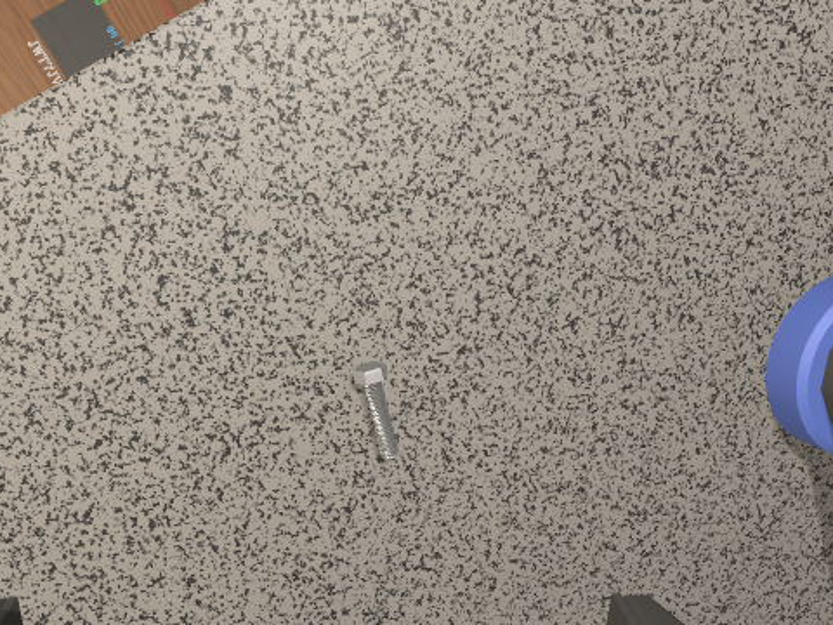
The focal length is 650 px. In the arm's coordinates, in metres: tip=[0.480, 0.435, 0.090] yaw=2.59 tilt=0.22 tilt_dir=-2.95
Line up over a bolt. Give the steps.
Bolt: pixel (377, 405)
Where the gripper would land: (252, 364)
Error right in the image ≈ 0.050 m
Error up in the image ≈ -0.017 m
Image right, in the arm's axes = (cos(yaw), sin(yaw)) = (cos(2.59), sin(2.59)) = (-0.852, 0.524)
Image up, in the arm's axes = (-sin(yaw), cos(yaw)) = (-0.524, -0.852)
Move = error right × image right + error up × image up = 0.050 × (-0.852, 0.524) + (-0.017) × (-0.524, -0.852) = (-0.034, 0.041) m
Target = tip + move = (0.480, 0.435) + (-0.034, 0.041) = (0.446, 0.476) m
Length of the move = √((-0.034)² + 0.041²) = 0.053 m
Already lined up (within 0.02 m)? 0.053 ≥ 0.02, so no
